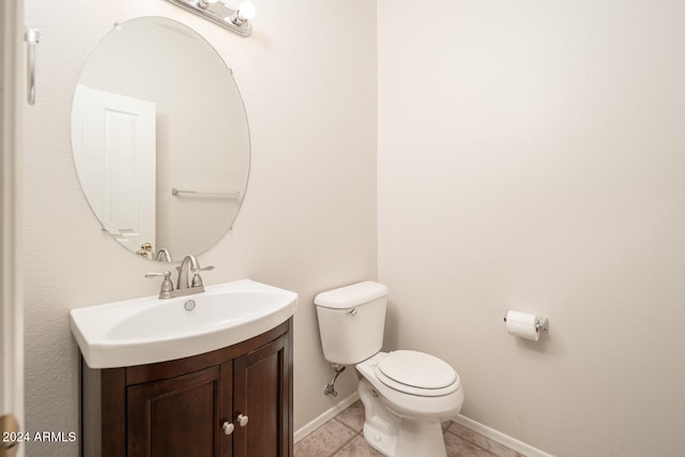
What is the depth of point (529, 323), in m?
1.395
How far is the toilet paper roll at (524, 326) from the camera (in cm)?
138.5
